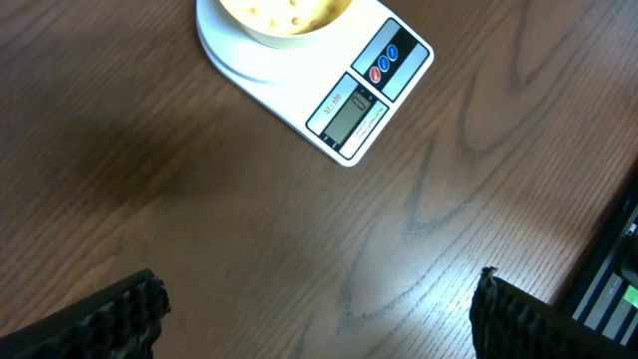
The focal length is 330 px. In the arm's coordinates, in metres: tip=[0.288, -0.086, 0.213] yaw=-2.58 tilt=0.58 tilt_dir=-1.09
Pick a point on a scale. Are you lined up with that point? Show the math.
Scale: pixel (333, 84)
Going straight down, the gripper lands at: (308, 242)
Error right in the image ≈ 0.020 m
Error up in the image ≈ 0.149 m
Image right, in the arm's axes = (cos(yaw), sin(yaw)) = (cos(-2.58), sin(-2.58)) = (-0.846, -0.533)
Image up, in the arm's axes = (-sin(yaw), cos(yaw)) = (0.533, -0.846)
Move = error right * image right + error up * image up = 0.020 * (-0.846, -0.533) + 0.149 * (0.533, -0.846) = (0.062, -0.137) m
Target = tip + move = (0.288, -0.086) + (0.062, -0.137) = (0.350, -0.223) m
Distance to move = sqrt(0.062^2 + (-0.137)^2) = 0.150 m
Lined up (within 0.02 m)? 0.150 >= 0.02, so no
